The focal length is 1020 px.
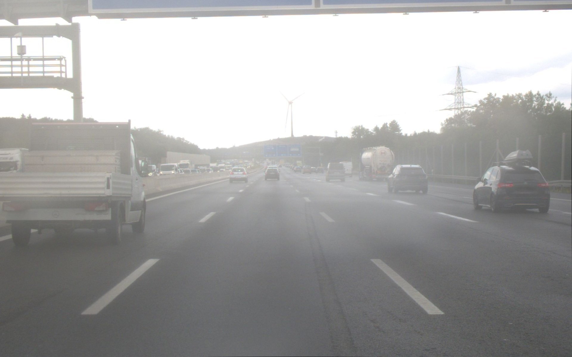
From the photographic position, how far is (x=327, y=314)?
1061 centimetres

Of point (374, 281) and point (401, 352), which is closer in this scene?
point (401, 352)

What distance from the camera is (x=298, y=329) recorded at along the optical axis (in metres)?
9.57

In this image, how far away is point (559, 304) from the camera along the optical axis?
11.4 meters

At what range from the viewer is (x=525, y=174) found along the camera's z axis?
31.1 metres

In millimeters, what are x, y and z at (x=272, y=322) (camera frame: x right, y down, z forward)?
(-119, 1449, 10074)

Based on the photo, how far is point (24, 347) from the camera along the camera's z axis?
8703 millimetres

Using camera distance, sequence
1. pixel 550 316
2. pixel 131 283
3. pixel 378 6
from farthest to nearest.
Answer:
1. pixel 378 6
2. pixel 131 283
3. pixel 550 316

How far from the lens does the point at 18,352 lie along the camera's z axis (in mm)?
8367

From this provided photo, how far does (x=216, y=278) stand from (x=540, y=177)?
63.1 feet

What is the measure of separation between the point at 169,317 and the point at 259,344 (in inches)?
70.5

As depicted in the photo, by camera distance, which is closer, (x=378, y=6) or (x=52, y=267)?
(x=52, y=267)

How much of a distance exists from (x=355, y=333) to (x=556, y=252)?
9945 millimetres

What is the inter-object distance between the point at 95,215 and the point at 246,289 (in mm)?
4654

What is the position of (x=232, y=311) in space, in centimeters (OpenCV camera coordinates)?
(-54, 144, 1076)

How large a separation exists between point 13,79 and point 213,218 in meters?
21.8

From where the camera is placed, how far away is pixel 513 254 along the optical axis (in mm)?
17543

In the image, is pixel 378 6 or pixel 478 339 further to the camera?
pixel 378 6

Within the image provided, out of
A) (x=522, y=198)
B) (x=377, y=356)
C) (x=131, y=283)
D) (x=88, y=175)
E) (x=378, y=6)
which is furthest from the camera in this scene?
(x=522, y=198)

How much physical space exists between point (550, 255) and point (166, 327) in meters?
9.71

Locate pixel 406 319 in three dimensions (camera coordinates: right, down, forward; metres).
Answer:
(1.22, 1.43, 10.13)

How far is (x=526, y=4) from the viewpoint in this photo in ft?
88.6

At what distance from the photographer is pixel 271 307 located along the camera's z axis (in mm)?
11145
